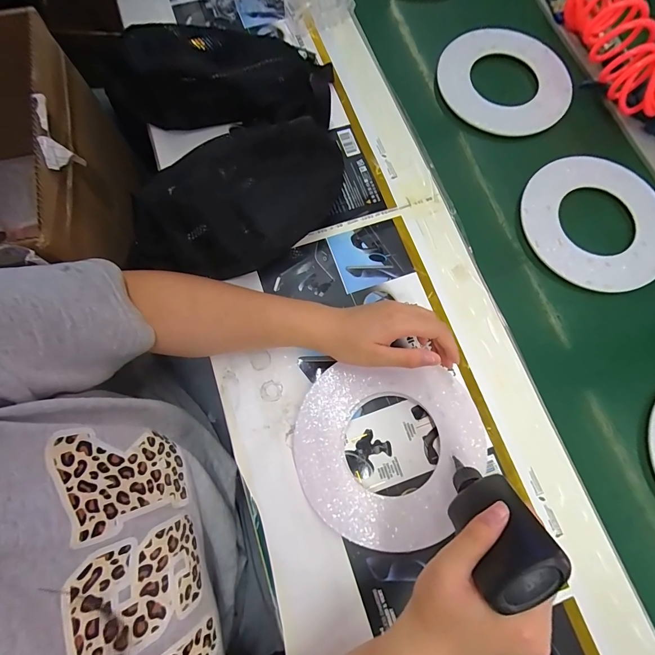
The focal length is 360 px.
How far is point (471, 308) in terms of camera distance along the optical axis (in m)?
0.425

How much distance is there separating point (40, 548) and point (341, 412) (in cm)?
25.1

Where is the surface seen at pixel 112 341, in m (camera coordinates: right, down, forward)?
(-0.189, 0.013, 0.313)

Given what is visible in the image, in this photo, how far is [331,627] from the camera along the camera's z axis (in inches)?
13.10

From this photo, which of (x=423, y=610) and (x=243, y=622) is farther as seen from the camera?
(x=243, y=622)

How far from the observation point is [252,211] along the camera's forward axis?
16.37 inches

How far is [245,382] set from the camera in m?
0.400

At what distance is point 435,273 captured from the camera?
436mm

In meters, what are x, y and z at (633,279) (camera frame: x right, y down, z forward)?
(0.380, -0.060, 0.441)

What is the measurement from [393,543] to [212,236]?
38.0cm

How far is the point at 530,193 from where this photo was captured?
46.8cm

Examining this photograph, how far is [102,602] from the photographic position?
0.755 ft

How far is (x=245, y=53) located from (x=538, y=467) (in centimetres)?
61.2

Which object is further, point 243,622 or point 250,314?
point 243,622

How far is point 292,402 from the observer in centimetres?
39.6

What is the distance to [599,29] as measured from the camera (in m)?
0.493

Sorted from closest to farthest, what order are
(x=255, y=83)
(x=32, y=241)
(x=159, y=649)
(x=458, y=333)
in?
(x=159, y=649) < (x=32, y=241) < (x=458, y=333) < (x=255, y=83)

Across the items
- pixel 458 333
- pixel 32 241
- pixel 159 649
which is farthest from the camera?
pixel 458 333

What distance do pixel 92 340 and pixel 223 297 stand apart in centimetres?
12.5

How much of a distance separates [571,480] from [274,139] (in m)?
0.500

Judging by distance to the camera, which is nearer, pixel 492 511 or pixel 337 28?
pixel 492 511

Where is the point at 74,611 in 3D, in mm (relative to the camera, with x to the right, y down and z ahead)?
(-154, 173, 216)

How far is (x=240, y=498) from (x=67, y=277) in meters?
0.345
